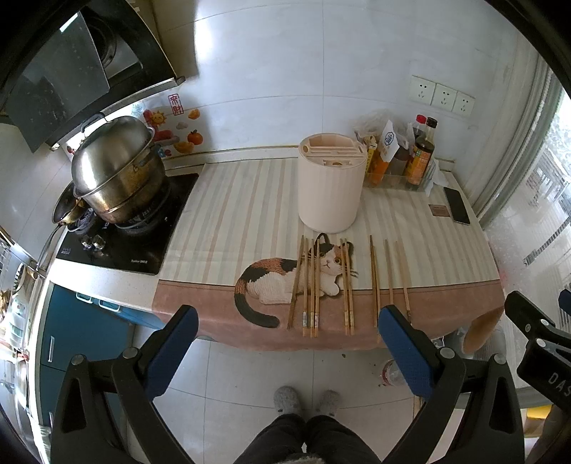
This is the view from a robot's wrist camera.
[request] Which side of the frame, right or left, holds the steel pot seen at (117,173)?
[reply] left
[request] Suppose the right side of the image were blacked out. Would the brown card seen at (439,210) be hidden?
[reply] yes
